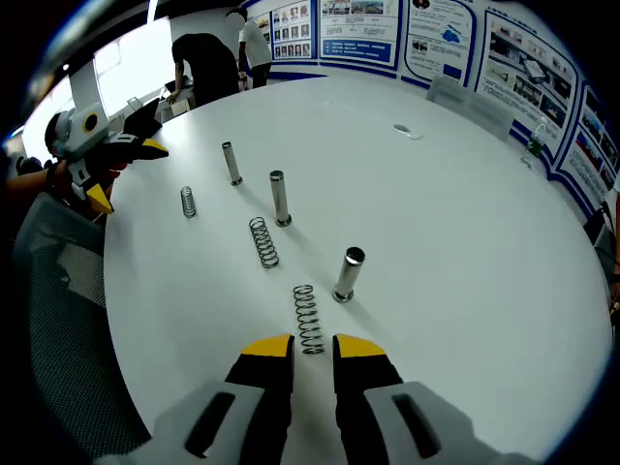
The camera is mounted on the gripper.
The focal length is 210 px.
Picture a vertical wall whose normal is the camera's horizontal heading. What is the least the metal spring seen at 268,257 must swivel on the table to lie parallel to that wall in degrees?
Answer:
67
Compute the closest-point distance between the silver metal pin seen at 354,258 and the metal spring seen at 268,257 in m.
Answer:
0.05
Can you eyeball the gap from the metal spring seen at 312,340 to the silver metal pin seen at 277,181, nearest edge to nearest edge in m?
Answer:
0.07
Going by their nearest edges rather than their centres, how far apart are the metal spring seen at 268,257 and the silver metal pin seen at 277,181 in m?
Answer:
0.01
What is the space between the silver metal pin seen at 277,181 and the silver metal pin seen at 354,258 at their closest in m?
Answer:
0.08
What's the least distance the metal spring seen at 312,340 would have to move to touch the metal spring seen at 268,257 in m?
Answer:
0.03
